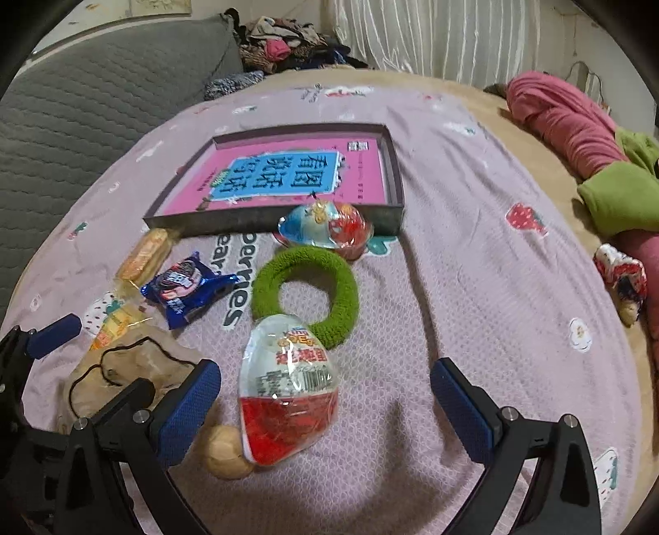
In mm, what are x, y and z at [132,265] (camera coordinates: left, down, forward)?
(199, -23, 202)

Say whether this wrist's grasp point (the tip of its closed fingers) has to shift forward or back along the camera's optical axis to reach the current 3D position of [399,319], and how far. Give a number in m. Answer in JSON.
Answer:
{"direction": "forward", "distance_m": 0.042}

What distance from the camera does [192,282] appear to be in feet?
0.609

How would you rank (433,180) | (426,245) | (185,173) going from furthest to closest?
(185,173) > (433,180) > (426,245)

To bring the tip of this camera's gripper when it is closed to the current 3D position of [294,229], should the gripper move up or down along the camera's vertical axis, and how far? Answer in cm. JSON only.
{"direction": "up", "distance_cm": 8.3}

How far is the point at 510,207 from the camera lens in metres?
0.246

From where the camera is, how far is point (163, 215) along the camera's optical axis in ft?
0.788

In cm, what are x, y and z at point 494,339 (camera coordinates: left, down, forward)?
(-12.2, 3.8, 15.3)

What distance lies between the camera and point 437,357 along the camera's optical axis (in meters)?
0.154

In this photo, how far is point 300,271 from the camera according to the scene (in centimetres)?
19.5

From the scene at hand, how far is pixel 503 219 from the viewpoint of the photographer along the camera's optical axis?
232 millimetres

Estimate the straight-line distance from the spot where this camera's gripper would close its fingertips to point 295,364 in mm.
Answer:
26

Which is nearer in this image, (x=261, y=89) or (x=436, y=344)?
(x=436, y=344)

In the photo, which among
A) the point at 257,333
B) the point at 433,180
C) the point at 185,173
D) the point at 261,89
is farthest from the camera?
the point at 261,89

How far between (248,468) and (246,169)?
0.358 metres

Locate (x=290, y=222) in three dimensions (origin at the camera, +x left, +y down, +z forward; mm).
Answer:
(29, -53, 197)

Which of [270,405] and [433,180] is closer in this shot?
[270,405]

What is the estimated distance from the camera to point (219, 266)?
0.749 ft

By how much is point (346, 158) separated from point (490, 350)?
30.0 cm

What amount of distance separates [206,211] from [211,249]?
41 millimetres

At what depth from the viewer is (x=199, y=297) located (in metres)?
0.184

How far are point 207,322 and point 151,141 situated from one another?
0.663 metres

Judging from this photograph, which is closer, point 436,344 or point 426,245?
point 436,344

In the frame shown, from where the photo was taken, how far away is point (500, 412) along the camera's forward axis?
0.063 meters

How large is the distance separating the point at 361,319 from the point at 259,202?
0.619 ft

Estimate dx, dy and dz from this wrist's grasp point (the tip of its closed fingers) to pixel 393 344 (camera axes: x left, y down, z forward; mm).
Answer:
(-43, 1, 31)

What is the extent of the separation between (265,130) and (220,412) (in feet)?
1.369
